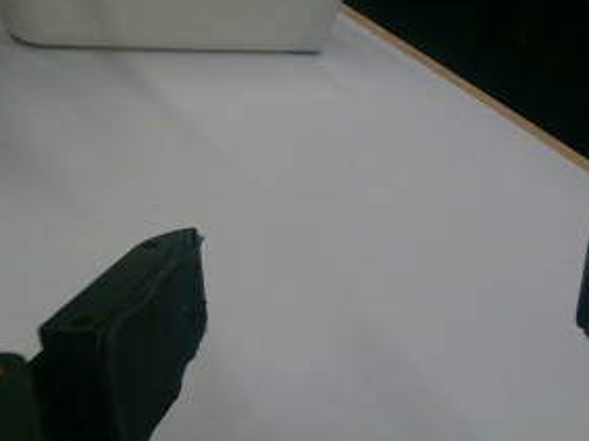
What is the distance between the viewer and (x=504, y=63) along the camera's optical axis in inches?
57.20

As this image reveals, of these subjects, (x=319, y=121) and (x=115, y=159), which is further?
(x=319, y=121)

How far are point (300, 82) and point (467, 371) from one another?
280 millimetres

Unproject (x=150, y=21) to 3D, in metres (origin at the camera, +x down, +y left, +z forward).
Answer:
(-0.145, 0.103, 0.344)

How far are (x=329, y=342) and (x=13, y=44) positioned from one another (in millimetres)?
286

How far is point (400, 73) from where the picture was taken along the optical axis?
47.6 cm

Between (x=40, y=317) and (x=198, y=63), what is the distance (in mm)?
249

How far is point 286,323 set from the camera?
0.650 feet

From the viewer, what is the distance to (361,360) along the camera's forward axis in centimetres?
19.2

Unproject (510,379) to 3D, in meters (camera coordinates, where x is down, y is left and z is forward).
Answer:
(0.075, -0.102, 0.201)

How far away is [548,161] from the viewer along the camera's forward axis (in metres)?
0.407

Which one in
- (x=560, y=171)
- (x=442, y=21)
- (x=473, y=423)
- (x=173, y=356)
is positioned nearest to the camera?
(x=173, y=356)

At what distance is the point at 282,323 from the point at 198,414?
0.168 ft

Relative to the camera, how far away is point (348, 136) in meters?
0.340

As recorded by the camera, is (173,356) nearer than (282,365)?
Yes

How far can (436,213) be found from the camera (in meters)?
0.292

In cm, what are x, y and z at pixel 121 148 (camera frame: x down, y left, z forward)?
(-4.0, 9.4, 26.3)

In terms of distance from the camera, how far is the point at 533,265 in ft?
0.900

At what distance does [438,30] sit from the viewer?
5.028 feet

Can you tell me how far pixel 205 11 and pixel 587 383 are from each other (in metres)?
0.357

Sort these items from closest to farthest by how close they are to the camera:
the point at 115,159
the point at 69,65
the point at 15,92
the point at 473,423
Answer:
the point at 473,423
the point at 115,159
the point at 15,92
the point at 69,65

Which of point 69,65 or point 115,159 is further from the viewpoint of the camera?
point 69,65

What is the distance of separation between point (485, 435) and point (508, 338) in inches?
2.42
